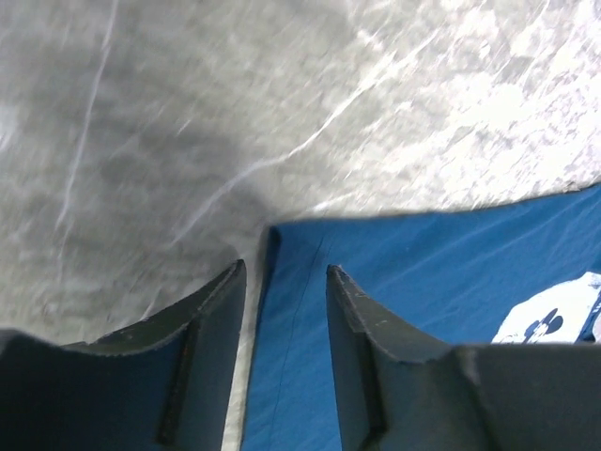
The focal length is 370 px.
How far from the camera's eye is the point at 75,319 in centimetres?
12.5

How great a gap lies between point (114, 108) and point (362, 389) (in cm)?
9.5

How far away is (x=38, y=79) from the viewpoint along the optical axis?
9.0cm

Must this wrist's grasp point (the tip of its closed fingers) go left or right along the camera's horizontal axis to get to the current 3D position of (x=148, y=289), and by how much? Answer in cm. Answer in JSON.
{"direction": "left", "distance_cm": 4.9}

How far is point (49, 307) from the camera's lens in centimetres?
11.9

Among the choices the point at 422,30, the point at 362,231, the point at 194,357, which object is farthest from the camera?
the point at 362,231

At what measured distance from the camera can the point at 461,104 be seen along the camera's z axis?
0.173 m

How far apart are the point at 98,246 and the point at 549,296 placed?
423mm

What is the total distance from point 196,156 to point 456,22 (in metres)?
0.118

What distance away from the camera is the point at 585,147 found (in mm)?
260

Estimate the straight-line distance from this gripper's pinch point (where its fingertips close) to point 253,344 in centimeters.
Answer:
5.2

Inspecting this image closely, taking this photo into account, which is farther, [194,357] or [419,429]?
[194,357]

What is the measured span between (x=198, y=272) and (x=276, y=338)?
62mm

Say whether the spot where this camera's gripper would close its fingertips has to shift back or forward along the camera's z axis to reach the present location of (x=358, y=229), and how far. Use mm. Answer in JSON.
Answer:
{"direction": "forward", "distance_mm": 27}

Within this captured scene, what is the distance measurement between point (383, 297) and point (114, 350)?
176 millimetres

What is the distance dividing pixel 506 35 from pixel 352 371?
0.558 ft

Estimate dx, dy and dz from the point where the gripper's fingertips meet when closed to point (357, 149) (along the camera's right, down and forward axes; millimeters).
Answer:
(30, -50, 4)

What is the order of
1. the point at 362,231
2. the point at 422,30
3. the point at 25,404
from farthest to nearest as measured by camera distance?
the point at 362,231 > the point at 422,30 > the point at 25,404

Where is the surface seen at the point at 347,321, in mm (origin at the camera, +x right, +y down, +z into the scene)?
(12, 23, 89)

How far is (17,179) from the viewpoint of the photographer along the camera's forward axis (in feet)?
0.320

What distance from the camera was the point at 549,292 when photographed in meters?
0.374

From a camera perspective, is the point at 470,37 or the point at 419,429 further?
the point at 470,37

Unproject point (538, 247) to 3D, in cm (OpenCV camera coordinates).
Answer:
(19.5, 1.6, 29.7)

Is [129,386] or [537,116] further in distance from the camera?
[537,116]

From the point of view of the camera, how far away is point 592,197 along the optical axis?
0.297 m

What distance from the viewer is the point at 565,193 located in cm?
27.9

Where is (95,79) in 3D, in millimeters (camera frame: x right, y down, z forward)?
(-54, -39, 96)
